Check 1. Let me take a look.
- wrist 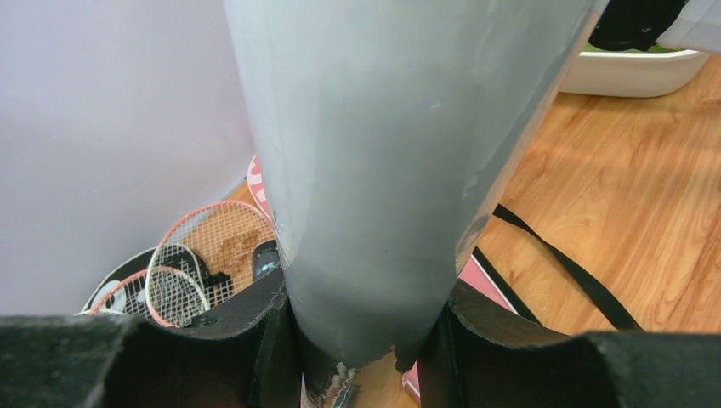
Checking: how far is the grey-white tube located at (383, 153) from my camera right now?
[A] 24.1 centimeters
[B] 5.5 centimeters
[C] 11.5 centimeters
B
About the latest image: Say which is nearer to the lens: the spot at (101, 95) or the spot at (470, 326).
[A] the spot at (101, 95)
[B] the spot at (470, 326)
B
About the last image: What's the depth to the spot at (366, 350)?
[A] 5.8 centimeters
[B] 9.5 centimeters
B
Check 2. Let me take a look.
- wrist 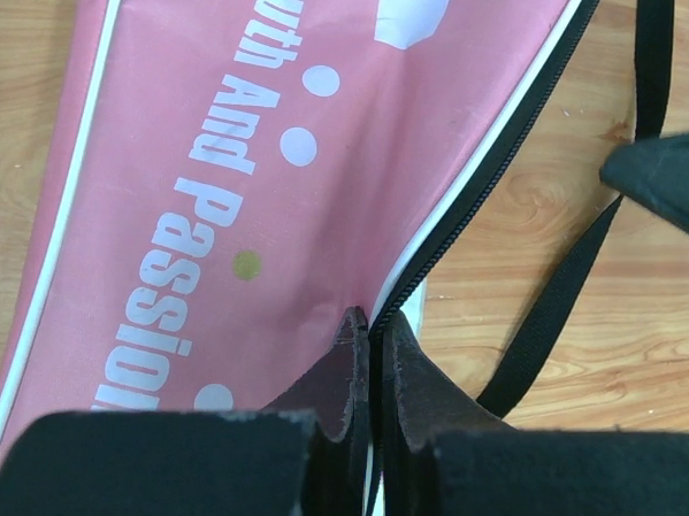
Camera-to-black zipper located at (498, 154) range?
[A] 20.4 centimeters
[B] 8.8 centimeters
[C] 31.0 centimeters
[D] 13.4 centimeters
D
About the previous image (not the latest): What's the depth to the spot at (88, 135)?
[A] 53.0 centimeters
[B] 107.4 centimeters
A
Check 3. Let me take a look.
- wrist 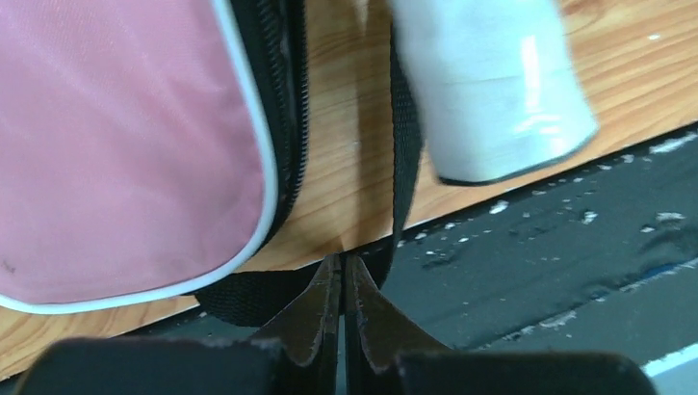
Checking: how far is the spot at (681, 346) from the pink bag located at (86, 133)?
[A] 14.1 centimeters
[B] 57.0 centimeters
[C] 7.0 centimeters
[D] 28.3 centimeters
D
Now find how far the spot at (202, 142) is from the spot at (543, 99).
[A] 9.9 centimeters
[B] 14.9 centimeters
A
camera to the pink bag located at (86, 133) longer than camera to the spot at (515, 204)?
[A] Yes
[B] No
B
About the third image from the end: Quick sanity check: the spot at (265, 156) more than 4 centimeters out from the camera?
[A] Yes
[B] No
A
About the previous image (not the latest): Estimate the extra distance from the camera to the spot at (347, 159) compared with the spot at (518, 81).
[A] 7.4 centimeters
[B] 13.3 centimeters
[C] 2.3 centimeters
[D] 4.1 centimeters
D
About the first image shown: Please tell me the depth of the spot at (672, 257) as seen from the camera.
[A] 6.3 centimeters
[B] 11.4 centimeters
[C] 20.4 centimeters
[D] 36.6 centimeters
D
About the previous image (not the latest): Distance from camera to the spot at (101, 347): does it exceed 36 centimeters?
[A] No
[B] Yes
A
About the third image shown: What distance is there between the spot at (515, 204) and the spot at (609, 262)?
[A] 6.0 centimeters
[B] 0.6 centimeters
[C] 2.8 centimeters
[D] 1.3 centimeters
A
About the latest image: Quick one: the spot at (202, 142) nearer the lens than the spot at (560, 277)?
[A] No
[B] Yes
B
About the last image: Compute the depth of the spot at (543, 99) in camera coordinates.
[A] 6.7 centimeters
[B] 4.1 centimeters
A
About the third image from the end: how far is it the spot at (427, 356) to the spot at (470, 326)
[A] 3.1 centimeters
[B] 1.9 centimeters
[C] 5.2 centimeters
A
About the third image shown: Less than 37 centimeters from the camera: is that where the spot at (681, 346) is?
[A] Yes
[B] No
A
